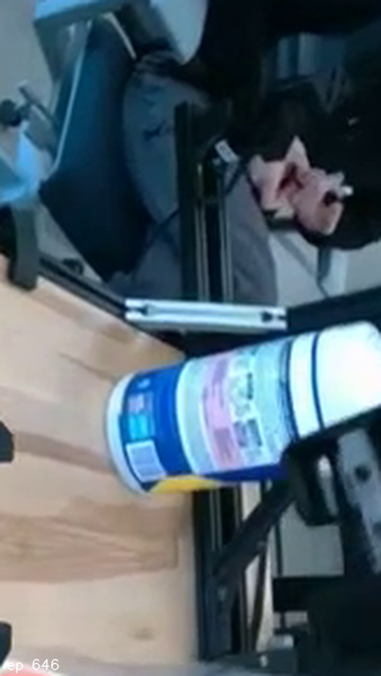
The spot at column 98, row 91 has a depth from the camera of 1.401 m.
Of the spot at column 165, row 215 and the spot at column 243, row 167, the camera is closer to the spot at column 243, row 167.
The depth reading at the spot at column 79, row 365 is 0.602 m.
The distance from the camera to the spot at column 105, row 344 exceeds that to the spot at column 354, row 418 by 0.377 m.
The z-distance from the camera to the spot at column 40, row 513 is 0.517 m.
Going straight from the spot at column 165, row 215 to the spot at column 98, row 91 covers 0.254 m.
